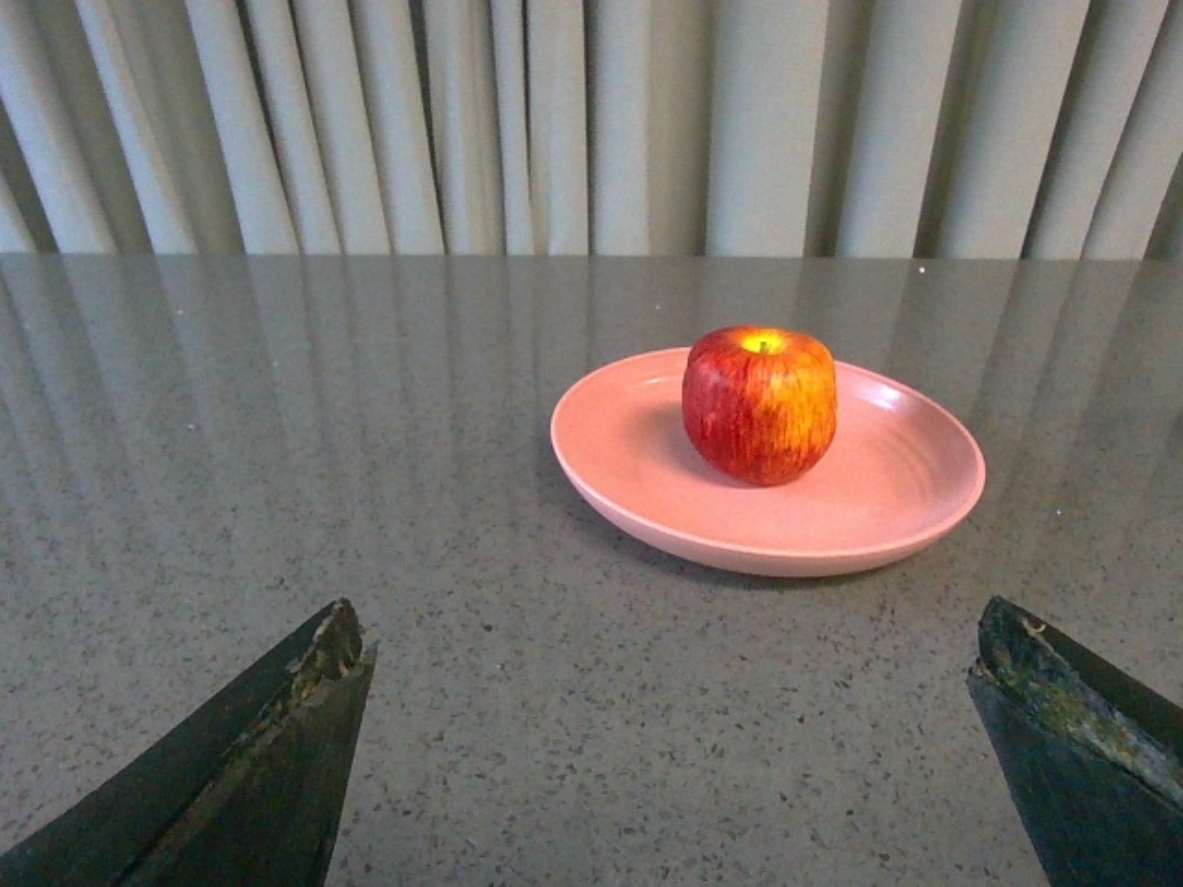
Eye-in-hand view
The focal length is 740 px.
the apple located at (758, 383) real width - 6.6 cm
